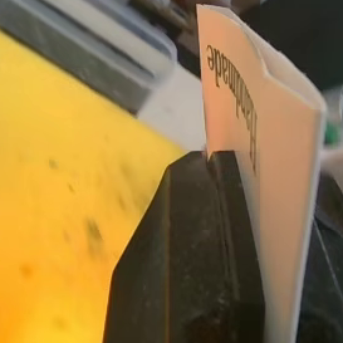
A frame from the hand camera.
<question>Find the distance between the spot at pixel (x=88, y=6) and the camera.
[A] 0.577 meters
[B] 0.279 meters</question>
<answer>A</answer>
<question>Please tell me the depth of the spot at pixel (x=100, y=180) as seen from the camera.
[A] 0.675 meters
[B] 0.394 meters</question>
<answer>B</answer>
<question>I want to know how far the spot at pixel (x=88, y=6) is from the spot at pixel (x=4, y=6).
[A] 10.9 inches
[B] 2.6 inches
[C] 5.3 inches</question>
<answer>C</answer>
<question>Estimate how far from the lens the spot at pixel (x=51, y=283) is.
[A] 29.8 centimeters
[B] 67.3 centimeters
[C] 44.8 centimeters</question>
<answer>A</answer>
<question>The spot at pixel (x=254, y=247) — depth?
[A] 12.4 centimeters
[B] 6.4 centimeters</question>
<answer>B</answer>
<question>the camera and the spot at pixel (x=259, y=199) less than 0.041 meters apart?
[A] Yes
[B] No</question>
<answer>B</answer>
